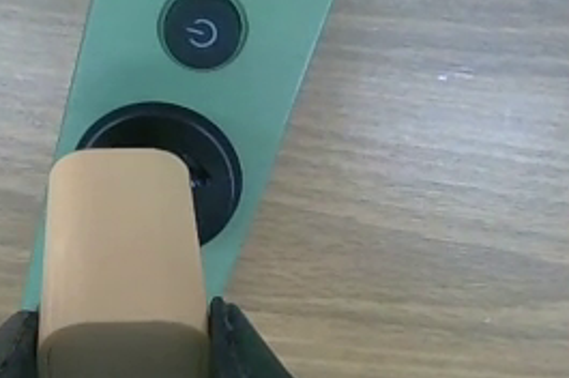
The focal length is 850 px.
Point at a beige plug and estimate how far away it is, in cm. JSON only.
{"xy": [123, 295], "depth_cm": 13.1}
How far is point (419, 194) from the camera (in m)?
0.213
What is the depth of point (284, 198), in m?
0.216
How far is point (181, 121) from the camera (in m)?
0.174
